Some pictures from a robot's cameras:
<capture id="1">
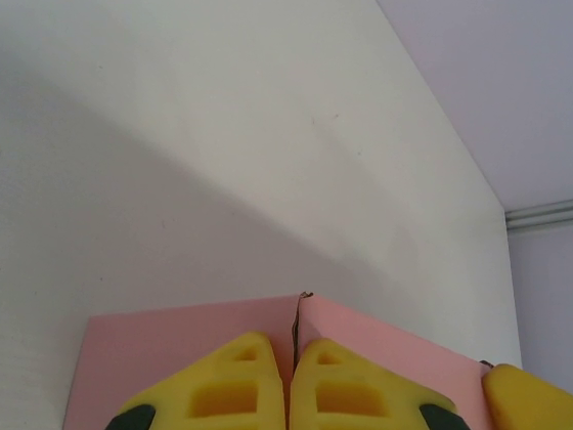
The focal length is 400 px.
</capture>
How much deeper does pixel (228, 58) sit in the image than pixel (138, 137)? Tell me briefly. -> Around 0.05 metres deeper.
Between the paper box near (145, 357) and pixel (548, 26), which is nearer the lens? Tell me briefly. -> Closer: the paper box near (145, 357)
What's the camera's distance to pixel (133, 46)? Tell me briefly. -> 0.18 metres.
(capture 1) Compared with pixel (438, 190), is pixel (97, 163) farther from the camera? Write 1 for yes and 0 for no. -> 0
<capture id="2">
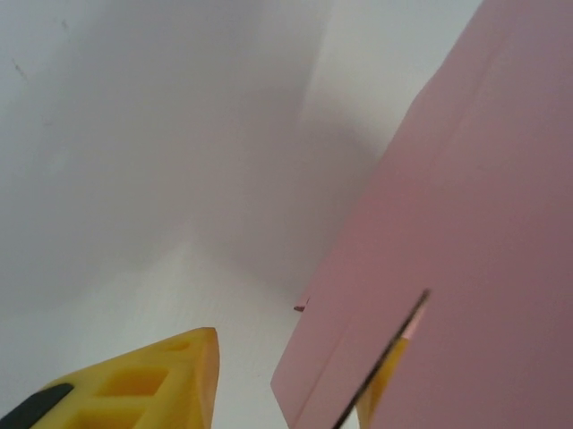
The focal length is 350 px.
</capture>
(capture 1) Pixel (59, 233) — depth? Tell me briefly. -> About 0.14 metres from the camera.
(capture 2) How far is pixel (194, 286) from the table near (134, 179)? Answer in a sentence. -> It comes to 0.08 metres.
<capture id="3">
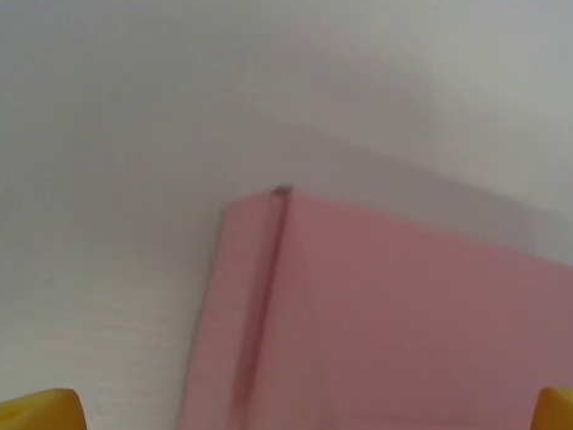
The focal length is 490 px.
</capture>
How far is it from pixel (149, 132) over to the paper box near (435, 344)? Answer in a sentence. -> That's roughly 0.11 metres.
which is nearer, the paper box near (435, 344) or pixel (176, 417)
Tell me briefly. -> The paper box near (435, 344), by the look of it.
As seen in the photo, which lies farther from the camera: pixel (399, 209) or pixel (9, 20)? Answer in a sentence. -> Pixel (399, 209), it's more distant.
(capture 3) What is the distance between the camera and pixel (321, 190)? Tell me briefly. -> Roughly 0.18 metres from the viewpoint.
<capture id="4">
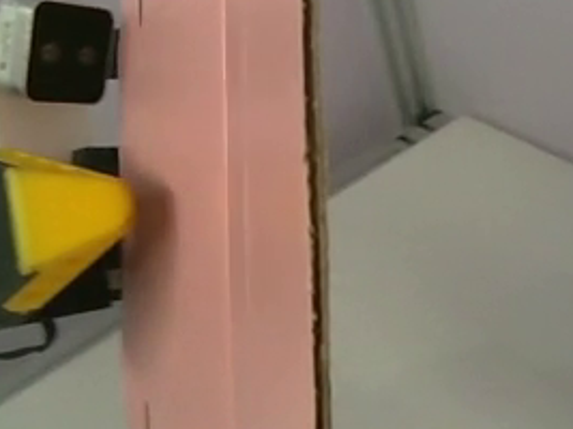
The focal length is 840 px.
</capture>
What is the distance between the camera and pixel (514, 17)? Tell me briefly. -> Approximately 0.74 metres.
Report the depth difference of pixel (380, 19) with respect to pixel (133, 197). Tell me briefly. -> 0.62 metres.
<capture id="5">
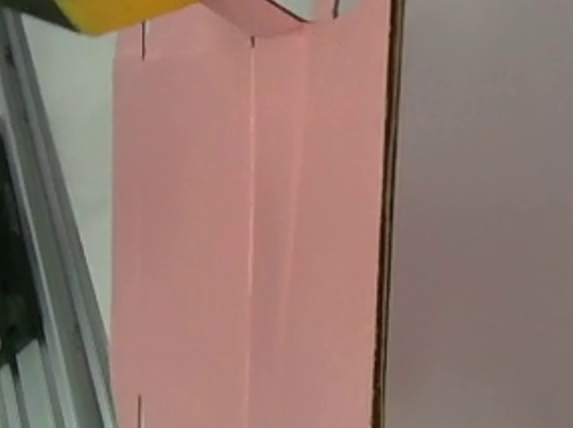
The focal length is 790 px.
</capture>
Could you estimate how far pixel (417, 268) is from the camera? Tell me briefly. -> Approximately 0.36 metres.
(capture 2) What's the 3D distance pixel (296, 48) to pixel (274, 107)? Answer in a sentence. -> The distance is about 0.05 metres.
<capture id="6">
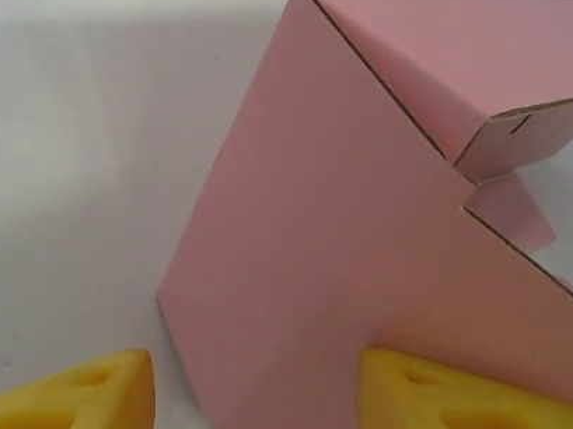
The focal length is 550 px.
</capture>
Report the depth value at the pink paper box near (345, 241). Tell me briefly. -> About 0.09 metres.
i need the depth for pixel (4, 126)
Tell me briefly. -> Around 0.15 metres.
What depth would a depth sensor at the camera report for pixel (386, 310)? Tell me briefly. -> Close to 0.09 metres.
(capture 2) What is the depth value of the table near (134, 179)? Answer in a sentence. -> It's about 0.22 metres away.
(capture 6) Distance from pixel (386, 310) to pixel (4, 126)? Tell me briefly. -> Around 0.12 metres.
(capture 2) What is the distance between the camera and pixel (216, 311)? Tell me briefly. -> Approximately 0.22 metres.
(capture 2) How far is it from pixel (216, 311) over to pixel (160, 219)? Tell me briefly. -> About 0.07 metres apart.
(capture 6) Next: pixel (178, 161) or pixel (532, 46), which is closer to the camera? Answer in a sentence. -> Pixel (532, 46) sits closer.
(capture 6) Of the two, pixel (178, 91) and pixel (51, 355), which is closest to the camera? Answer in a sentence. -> The closer one is pixel (51, 355).
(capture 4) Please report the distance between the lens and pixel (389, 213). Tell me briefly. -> Approximately 0.80 metres.
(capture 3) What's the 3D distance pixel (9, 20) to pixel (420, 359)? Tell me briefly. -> Estimated: 0.15 metres.
